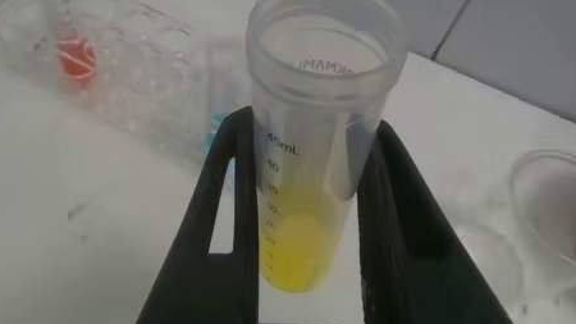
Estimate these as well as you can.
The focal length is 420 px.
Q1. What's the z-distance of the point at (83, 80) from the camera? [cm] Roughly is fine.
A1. 35 centimetres

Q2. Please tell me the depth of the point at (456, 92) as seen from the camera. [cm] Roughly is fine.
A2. 44 centimetres

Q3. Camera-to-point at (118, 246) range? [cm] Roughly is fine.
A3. 30 centimetres

